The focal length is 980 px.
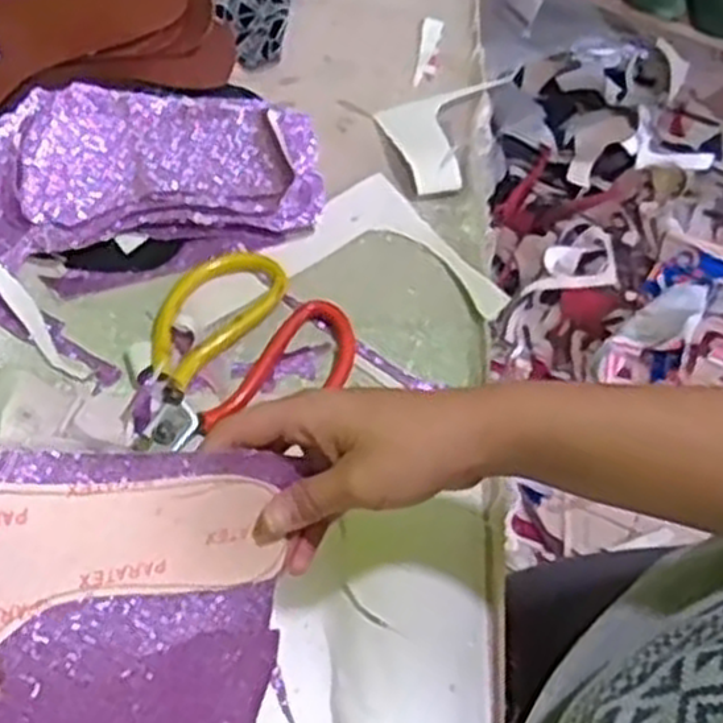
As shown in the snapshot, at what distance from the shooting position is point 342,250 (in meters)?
0.633

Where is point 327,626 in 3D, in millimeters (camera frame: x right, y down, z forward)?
(-19, 140, 520)

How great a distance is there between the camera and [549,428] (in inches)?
16.83

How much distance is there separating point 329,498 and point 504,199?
121.9 centimetres

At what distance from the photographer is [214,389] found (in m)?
0.570

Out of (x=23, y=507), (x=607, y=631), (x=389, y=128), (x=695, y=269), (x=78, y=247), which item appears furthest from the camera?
(x=695, y=269)

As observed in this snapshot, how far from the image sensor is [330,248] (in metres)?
0.636

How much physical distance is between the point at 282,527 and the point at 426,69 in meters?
0.391

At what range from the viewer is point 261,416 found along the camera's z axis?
17.10 inches

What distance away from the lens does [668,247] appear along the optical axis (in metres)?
1.582

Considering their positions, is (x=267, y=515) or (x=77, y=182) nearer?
(x=267, y=515)

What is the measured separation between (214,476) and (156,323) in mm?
176

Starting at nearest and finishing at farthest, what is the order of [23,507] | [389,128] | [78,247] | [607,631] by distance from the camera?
[23,507], [607,631], [78,247], [389,128]

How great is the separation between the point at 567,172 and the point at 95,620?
136.1cm

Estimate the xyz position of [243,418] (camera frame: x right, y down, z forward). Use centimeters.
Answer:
(-5.3, 2.6, 43.4)

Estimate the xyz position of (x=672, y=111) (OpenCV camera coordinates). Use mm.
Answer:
(493, -402, 1674)

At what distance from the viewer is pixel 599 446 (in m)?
0.430

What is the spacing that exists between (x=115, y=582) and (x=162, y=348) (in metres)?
0.192

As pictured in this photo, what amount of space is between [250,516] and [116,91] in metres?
0.320

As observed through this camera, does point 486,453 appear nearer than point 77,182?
Yes

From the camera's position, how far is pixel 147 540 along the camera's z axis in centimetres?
41.6

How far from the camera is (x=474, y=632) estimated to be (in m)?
0.518
